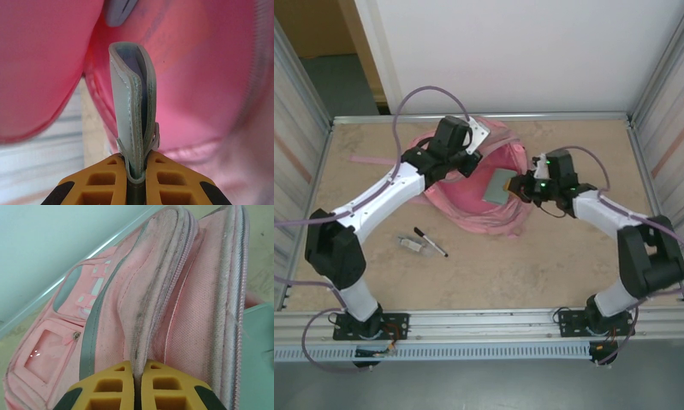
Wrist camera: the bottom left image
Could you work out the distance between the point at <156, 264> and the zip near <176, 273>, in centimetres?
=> 1.4 centimetres
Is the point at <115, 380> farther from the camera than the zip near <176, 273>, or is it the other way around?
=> The zip near <176, 273> sits farther back.
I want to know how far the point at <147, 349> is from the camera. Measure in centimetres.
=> It's 8.0 centimetres away.
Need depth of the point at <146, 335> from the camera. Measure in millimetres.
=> 81 millimetres.
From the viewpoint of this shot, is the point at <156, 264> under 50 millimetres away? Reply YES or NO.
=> NO
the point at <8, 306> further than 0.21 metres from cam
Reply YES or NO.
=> YES
